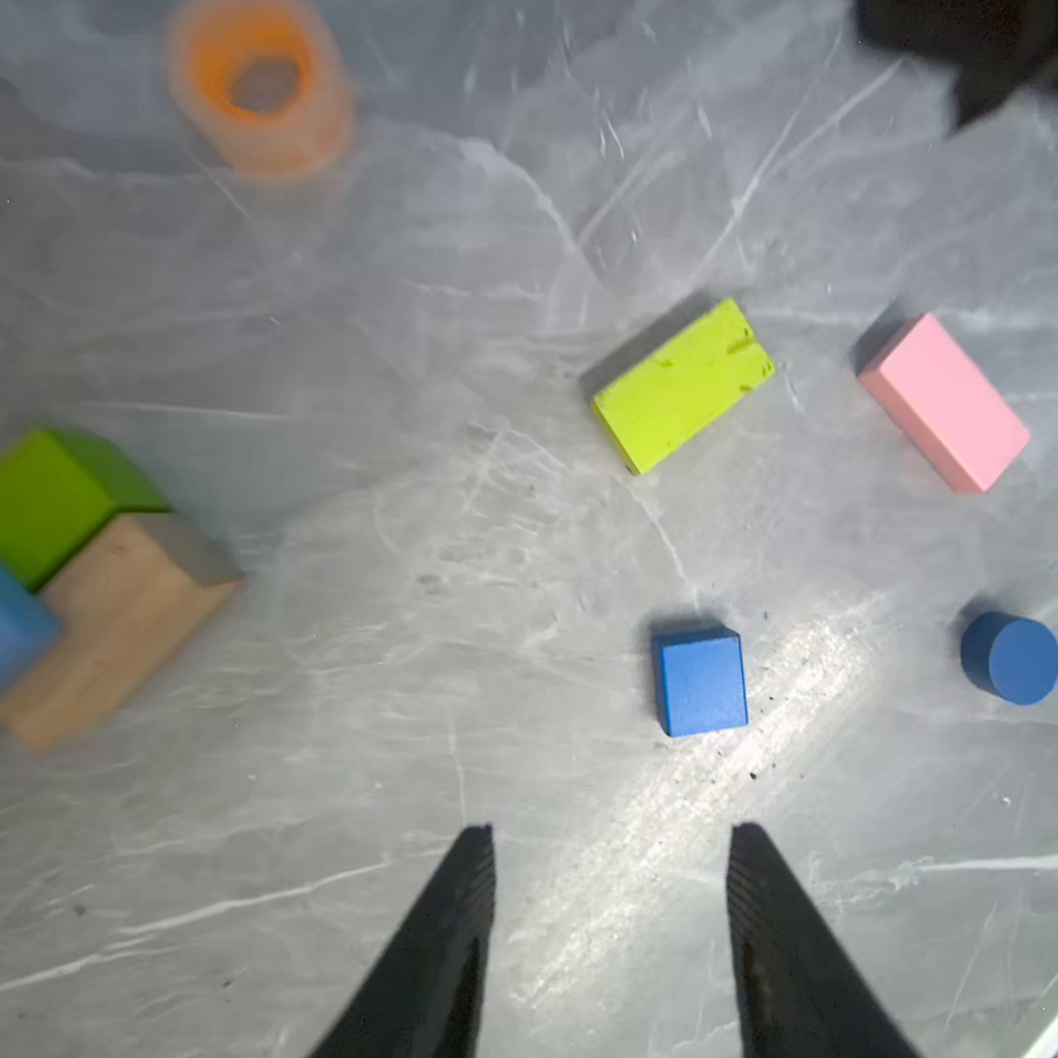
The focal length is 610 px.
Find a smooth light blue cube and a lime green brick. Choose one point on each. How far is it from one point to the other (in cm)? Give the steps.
Smooth light blue cube: at (703, 702), depth ≈ 21.2 cm
Lime green brick: at (710, 364), depth ≈ 21.3 cm
Difference across the image ≈ 10.9 cm
Depth difference = 21.3 - 21.2 = 0.1 cm
Distance = √(difference across the image² + depth difference²) = √(10.9² + 0.1²) = 10.9 cm
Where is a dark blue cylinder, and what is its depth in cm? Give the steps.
Pixel: (1008, 645)
Opposite edges: (996, 694), (1026, 619)
Size in the image = √((1026 - 996)² + (694 - 619)²) = 81 px
True size ≈ 2.9 cm
Depth = focal length · true size / size in the image = 610 · 2.9 / 81 = 21.8 cm
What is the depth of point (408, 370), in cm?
21.4
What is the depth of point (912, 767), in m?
0.238
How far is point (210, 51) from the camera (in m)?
0.191
